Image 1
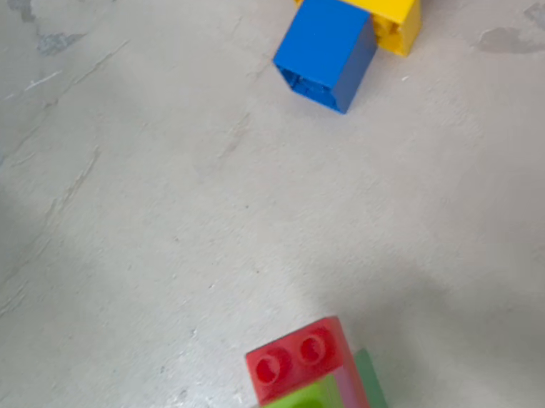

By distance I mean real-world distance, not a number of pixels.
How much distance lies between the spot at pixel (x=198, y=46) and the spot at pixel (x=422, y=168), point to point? 13.8 cm.
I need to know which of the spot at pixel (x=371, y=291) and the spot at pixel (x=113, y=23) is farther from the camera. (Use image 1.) The spot at pixel (x=113, y=23).
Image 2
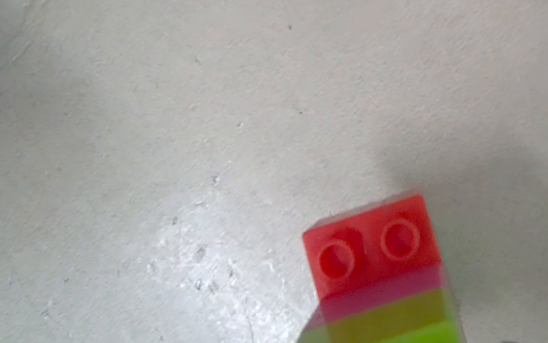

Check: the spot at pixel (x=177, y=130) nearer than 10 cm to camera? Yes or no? No.
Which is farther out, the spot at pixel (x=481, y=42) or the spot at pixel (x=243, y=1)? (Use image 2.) The spot at pixel (x=243, y=1).
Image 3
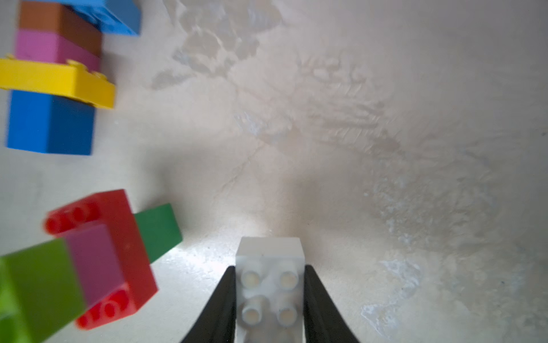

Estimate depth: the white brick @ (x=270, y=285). 8.6 cm.
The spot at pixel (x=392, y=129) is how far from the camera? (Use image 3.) 14.5 cm.
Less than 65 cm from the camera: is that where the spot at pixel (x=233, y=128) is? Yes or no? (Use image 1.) Yes.
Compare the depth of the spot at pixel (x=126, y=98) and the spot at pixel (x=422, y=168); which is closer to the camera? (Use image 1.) The spot at pixel (x=422, y=168).
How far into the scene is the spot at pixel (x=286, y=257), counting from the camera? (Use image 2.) 18.4 cm.
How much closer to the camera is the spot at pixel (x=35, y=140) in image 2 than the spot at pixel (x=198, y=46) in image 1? 6.7 cm.
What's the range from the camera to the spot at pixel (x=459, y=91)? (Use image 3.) 14.2 cm.
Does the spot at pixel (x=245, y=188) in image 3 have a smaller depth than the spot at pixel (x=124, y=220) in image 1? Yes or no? Yes.
